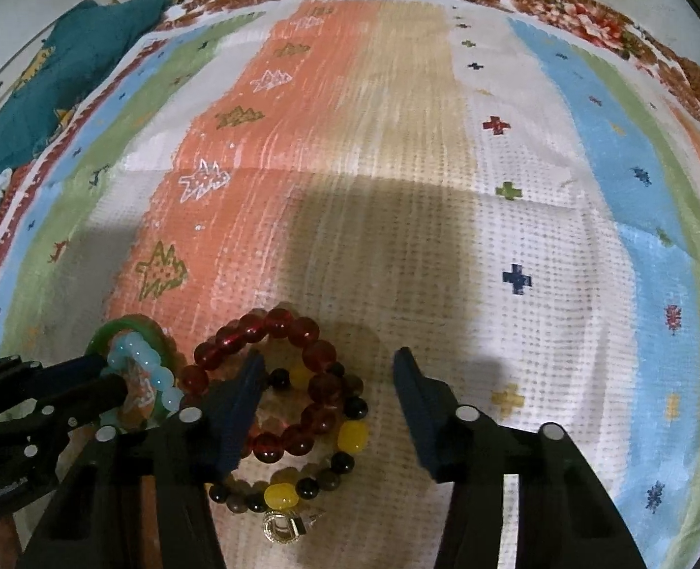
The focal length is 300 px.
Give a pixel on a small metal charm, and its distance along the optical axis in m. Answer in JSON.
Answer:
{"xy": [281, 525], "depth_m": 0.097}

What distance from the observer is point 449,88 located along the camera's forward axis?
0.198 metres

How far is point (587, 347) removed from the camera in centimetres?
11.2

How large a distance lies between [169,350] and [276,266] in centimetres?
7.2

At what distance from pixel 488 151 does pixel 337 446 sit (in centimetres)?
18.5

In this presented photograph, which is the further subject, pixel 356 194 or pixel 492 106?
pixel 492 106

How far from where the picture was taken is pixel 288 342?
0.430 feet

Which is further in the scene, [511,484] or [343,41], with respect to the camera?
[343,41]

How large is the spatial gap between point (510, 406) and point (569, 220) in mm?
111

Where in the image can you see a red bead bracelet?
(285, 326)

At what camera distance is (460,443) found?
0.069 metres

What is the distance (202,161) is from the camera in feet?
0.604

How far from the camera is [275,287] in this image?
142 mm

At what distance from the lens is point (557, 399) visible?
0.107 m

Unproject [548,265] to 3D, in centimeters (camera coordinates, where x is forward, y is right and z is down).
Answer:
(13.2, 10.3, -1.0)

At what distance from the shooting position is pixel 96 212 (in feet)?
0.589

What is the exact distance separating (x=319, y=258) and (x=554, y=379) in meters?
0.128

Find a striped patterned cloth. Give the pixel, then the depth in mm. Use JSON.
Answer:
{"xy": [433, 158], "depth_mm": 166}

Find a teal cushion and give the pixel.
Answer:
(55, 89)

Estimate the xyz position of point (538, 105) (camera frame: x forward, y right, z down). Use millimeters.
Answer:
(186, 163, -151)

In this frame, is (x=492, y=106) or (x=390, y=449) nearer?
(x=390, y=449)
